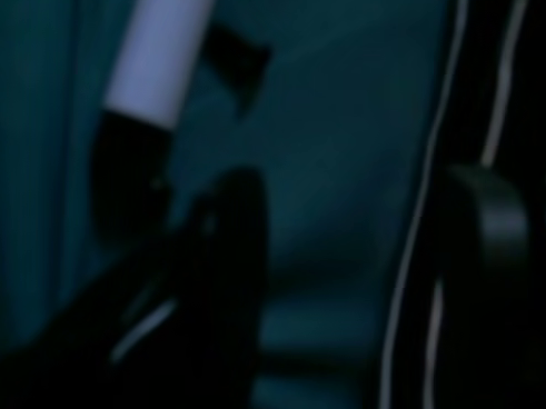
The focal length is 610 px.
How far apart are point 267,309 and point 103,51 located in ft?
0.249

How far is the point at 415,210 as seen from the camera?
17.3cm

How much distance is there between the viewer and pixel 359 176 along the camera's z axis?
6.72 inches

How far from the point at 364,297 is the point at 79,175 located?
0.262 ft

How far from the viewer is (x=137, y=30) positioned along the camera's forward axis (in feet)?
0.489

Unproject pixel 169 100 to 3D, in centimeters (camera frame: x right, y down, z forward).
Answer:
(-2.3, -2.4, 15.1)

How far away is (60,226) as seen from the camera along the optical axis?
0.156 m

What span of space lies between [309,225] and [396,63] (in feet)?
0.172

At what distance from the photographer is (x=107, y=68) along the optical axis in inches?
6.21

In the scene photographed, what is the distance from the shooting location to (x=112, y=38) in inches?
6.26

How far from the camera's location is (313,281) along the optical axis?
0.168 m

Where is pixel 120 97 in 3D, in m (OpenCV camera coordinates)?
(-0.033, -0.024, 0.148)

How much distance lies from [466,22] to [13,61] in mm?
118

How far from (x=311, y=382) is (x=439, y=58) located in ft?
0.328

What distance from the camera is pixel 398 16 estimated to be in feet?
0.569

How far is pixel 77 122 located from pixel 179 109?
0.024 m

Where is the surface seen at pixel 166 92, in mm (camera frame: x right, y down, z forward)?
(-24, -25, 150)

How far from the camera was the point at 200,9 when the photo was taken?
0.153m
